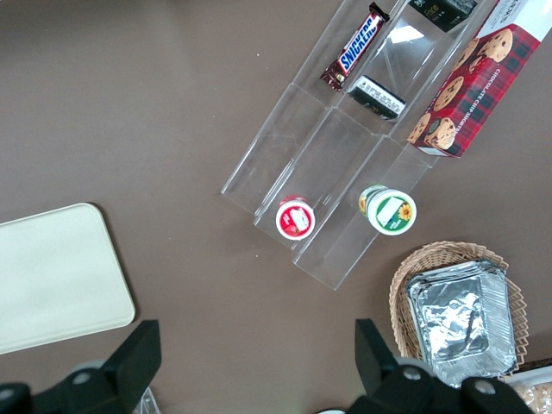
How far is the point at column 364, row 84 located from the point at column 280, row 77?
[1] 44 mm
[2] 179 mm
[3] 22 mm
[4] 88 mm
[2] 179 mm
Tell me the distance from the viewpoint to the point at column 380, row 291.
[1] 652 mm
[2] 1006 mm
[1] 652 mm
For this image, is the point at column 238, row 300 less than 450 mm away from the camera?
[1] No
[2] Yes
[1] No
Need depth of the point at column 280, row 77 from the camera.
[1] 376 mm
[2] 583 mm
[2] 583 mm
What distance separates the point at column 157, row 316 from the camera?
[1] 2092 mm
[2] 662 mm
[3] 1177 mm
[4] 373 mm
[2] 662 mm
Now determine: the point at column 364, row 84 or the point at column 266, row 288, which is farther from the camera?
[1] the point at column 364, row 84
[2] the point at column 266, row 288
[2] the point at column 266, row 288
